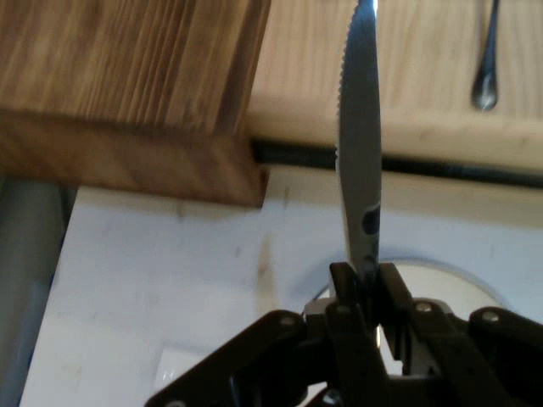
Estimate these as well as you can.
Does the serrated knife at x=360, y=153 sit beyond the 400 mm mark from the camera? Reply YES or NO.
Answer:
NO
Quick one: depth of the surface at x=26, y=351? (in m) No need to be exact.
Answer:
The camera is 0.44 m from the surface at x=26, y=351.
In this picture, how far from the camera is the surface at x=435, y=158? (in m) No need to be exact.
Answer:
0.37 m.
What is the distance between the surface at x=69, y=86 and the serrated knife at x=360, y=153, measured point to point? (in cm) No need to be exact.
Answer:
It comes to 28 cm.
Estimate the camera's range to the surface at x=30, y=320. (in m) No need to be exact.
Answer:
Close to 0.45 m.
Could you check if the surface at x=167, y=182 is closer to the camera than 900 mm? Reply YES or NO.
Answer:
YES
